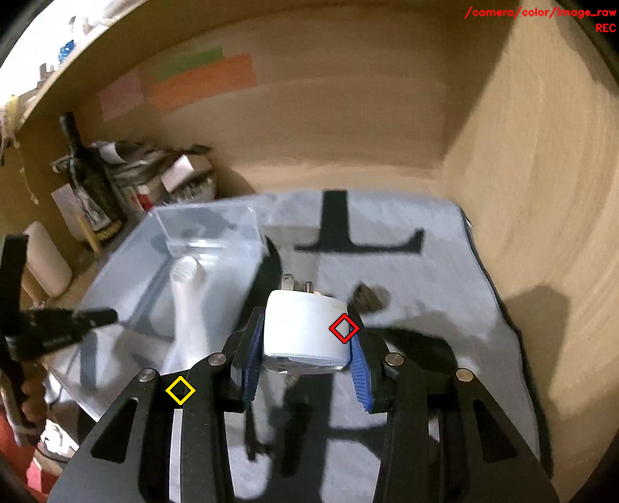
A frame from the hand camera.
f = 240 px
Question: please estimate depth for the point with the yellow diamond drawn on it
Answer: 65 millimetres

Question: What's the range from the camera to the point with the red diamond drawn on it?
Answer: 99 millimetres

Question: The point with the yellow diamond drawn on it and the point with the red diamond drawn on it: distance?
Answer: 70 millimetres

